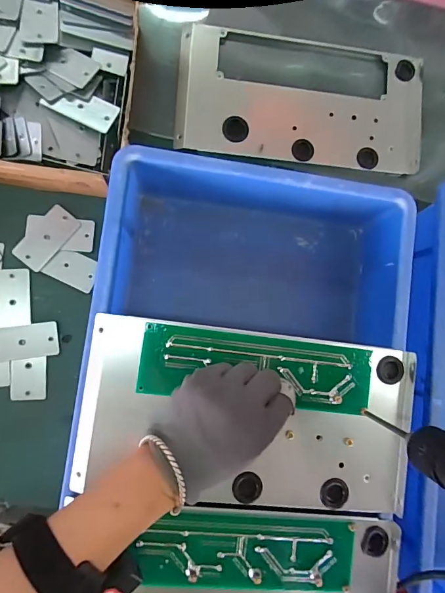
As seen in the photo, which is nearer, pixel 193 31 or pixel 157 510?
pixel 157 510

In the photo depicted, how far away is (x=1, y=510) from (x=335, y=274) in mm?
434

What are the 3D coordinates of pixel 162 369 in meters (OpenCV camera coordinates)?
(-0.051, 0.062, 0.313)

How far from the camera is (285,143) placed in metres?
0.43

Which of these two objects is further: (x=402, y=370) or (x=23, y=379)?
(x=23, y=379)

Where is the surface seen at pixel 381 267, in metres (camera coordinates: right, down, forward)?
(0.165, -0.030, 0.385)

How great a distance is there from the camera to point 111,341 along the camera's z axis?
31.3cm

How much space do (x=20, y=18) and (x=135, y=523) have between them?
456 millimetres

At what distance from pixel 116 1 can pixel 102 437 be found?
16.64 inches

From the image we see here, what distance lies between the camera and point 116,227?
0.33m

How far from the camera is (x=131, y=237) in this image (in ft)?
1.27

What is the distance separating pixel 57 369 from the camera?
38.8 cm

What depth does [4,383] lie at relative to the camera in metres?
0.38

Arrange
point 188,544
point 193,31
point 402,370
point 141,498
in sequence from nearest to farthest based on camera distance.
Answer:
point 141,498 → point 188,544 → point 402,370 → point 193,31

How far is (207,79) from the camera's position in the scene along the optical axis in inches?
16.58

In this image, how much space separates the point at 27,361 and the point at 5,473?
114 millimetres

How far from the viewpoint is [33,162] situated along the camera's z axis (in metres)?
0.35

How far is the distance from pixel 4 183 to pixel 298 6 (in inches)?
17.60

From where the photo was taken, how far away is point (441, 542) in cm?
33.4

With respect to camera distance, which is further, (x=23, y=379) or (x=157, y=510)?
(x=23, y=379)

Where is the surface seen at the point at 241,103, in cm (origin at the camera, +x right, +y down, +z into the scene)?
(2.1, -22.0, 42.2)

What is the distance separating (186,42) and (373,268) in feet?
1.09

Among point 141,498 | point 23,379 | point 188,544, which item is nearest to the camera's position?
point 141,498
